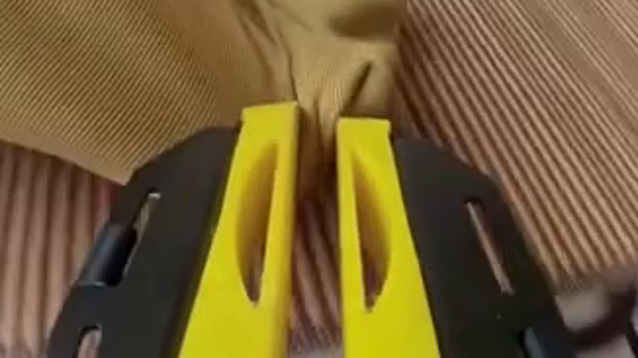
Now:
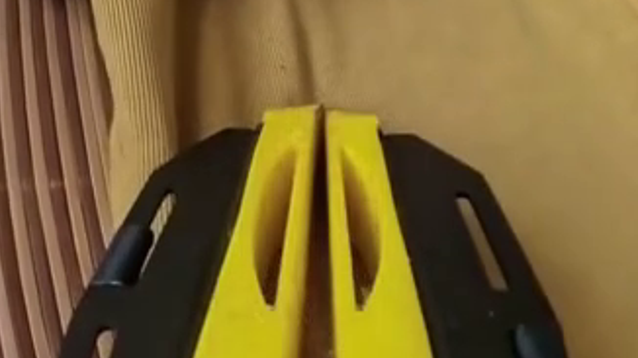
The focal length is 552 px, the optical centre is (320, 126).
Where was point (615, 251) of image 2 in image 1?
[635, 173]
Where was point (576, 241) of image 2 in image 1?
[600, 162]
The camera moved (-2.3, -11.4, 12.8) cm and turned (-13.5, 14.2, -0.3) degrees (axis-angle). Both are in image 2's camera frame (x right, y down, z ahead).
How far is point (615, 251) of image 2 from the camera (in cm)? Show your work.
Match in image 1: (635, 173)
Lens distortion: too large to triangulate
Depth: about 24.6 cm
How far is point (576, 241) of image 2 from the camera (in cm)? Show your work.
Match in image 1: (600, 162)
Lens distortion: too large to triangulate
Depth: about 24.0 cm
